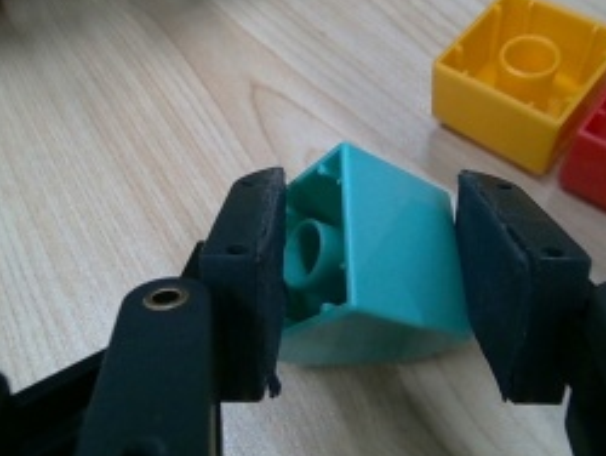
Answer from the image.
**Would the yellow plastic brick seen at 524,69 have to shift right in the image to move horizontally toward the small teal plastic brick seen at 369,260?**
no

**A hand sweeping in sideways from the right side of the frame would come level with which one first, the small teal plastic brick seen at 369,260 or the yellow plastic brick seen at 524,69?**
the yellow plastic brick

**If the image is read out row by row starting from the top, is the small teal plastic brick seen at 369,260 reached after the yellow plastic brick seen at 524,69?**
yes

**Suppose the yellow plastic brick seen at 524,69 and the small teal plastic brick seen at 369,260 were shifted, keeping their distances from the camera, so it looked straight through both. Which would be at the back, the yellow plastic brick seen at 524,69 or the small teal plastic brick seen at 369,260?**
the yellow plastic brick

